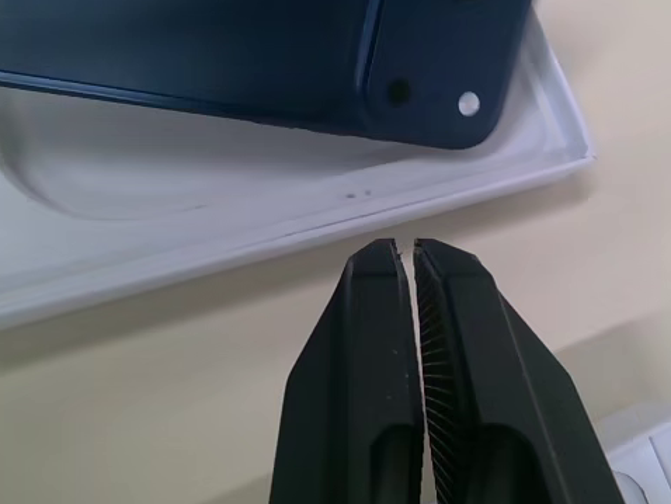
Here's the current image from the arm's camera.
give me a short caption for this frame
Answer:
Gripper near a dark blue object on a white tray
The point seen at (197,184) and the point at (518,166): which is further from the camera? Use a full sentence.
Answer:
Of the point seen at (197,184) and the point at (518,166), the more remote from the camera is the point at (518,166).
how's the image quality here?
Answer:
Soft and slightly grainy
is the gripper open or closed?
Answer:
It's almost closed, with just a narrow gap between the fingers.
